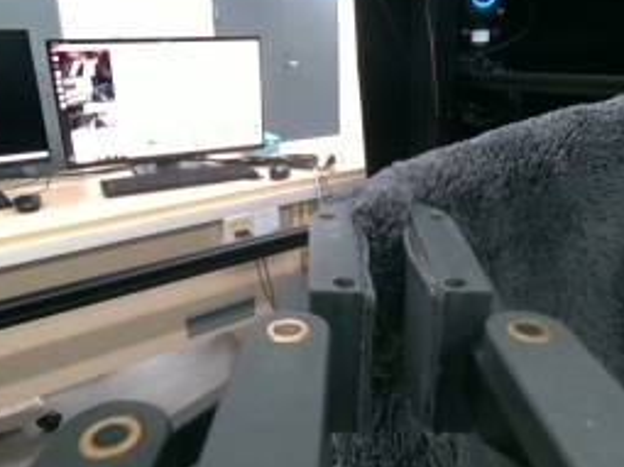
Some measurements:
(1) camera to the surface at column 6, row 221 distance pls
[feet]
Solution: That's 4.2 ft.
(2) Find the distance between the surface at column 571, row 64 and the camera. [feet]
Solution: It's about 3.8 ft away.
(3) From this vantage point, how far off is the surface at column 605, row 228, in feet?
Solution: Maybe 0.5 ft.
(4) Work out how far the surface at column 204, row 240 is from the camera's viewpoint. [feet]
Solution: 4.6 ft from the camera.
